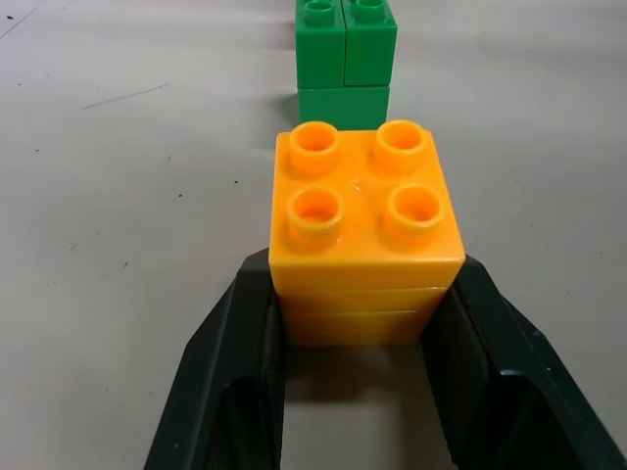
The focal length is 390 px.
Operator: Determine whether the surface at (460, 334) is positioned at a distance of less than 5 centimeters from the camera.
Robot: Nope
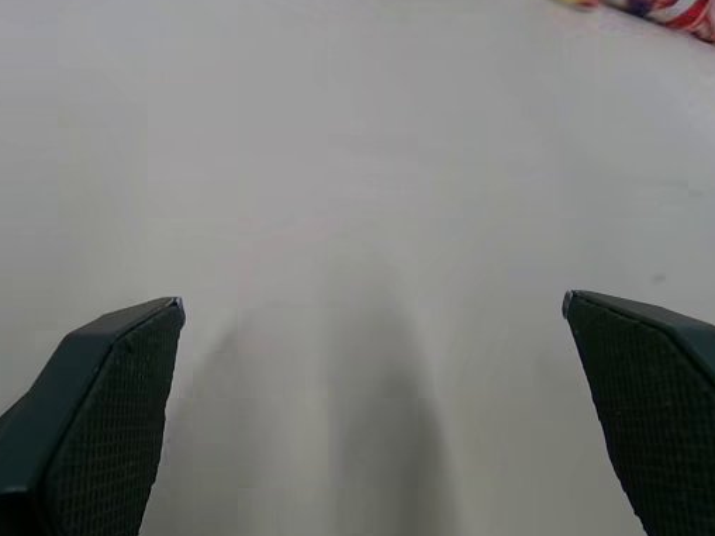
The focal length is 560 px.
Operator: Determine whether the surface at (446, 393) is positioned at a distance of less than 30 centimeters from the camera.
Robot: Yep
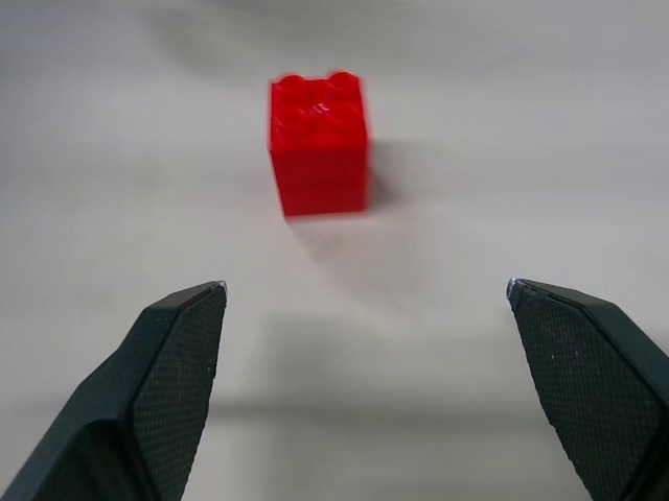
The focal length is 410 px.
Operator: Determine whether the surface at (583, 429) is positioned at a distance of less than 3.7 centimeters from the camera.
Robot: Nope
